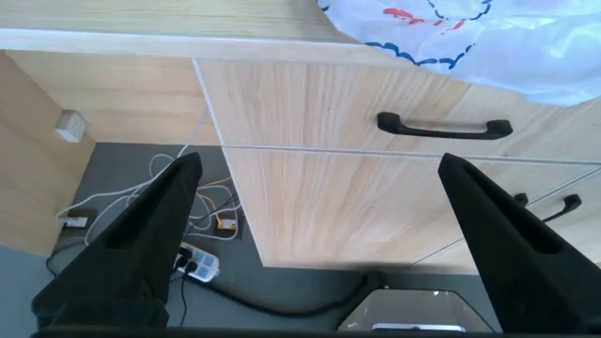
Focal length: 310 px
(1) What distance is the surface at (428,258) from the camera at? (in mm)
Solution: ~811 millimeters.
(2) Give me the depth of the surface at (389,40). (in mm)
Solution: ~183 millimeters.
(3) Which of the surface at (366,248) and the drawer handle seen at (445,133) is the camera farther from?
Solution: The surface at (366,248).
